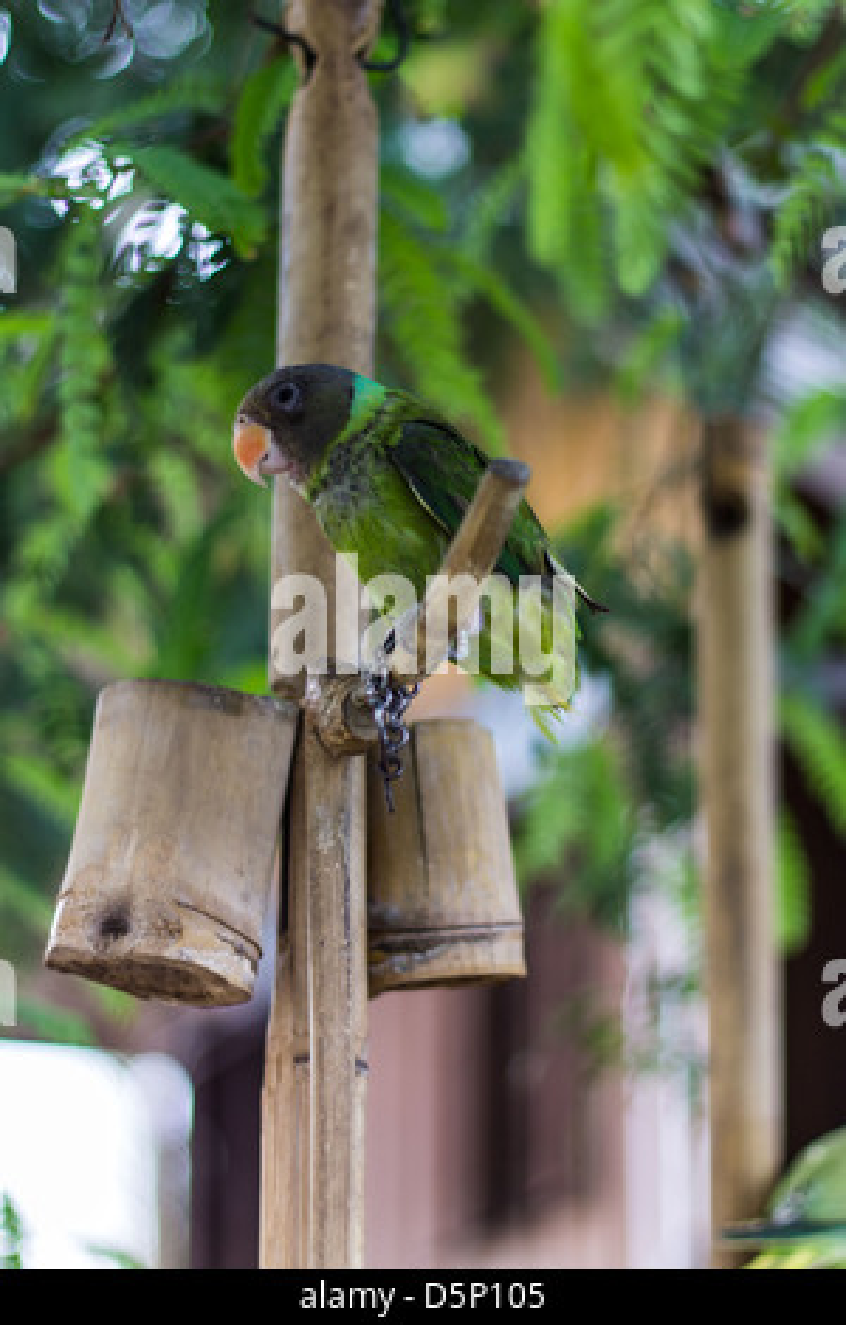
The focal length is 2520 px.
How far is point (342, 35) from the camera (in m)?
1.302
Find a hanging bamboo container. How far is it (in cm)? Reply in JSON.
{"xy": [176, 841], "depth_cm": 113.8}
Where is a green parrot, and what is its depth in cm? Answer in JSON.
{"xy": [413, 514], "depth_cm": 121.1}
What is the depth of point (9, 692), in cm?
218.9
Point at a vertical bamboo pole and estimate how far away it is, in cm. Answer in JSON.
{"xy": [740, 824], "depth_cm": 166.8}
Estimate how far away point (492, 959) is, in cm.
121.8
